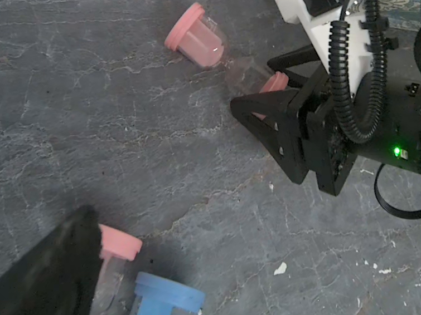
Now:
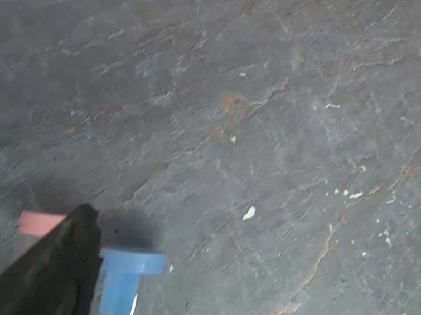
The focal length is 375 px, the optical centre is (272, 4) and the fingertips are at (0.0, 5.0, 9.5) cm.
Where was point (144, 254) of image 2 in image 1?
[179, 284]
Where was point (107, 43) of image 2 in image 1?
[166, 68]
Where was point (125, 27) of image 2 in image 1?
[184, 55]
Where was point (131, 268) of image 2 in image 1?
[166, 297]
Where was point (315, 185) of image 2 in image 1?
[345, 252]
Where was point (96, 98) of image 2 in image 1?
[149, 119]
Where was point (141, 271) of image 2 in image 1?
[175, 303]
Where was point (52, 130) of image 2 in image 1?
[105, 143]
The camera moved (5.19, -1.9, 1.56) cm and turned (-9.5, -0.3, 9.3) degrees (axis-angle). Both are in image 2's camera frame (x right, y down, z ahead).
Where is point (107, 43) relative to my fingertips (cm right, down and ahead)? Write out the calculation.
Match in image 1: (166, 68)
Lens distortion: small
Corrected for the turn = (166, 68) rotated by (9.5, 0.3, -9.3) degrees = (177, 21)
Disparity in x = 177 − 107 = 70 px
Pixels from centre = 177 − 272 = -95 px
Depth = (focal length × move right − pixels from centre × move ahead) / disparity = (375 × 5.19 − (-95) × 1.56) / 70 = (1946.25 − (-148.2)) / 70 = 2094.45 / 70 = 29.9 cm
Right of the camera ≈ -13.3 cm
Down from the camera ≈ 2.9 cm
Offset = (right, down, depth) − fingertips = (-13.3, 2.9, 29.9) − (0.0, 5.0, 9.5) = (-13.3, -2.1, 20.4) cm
Is that point where the fingertips would close? no
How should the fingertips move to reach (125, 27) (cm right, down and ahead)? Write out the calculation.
Match in image 1: (184, 55)
Lens distortion: small
Corrected for the turn = (184, 55) rotated by (9.5, 0.3, -9.3) degrees = (191, 6)
Disparity in x = 191 − 125 = 66 px
Pixels from centre = 191 − 272 = -81 px
Depth = (focal length × move right − pixels from centre × move ahead) / disparity = (375 × 5.19 − (-81) × 1.56) / 66 = (1946.25 − (-126.36)) / 66 = 2072.61 / 66 = 31.4 cm
Right of the camera = (x − centre x) × depth / focal length = (125 − 272) × 31.4 / 375 = -12.3 cm
Down from the camera = (y − centre y) × depth / focal length = (27 − 4) × 31.4 / 375 = 1.9 cm
Offset = (right, down, depth) − fingertips = (-12.3, 1.9, 31.4) − (0.0, 5.0, 9.5) = (-12.3, -3.1, 21.9) cm
Is that point where the fingertips would close? no
